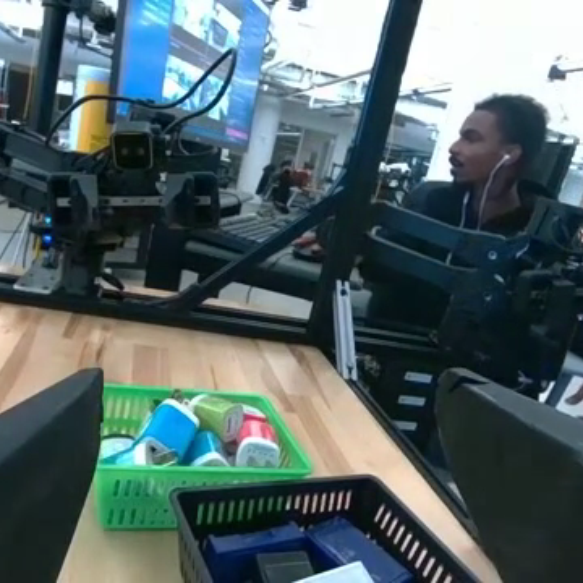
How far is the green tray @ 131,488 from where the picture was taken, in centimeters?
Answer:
around 32.8 centimetres
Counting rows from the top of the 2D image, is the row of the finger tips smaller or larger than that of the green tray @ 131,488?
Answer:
smaller
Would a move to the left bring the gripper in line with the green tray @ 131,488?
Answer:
yep
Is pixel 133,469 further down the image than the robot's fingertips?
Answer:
yep
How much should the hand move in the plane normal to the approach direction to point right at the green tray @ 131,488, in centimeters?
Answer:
left: 6.9 centimetres, down: 16.9 centimetres
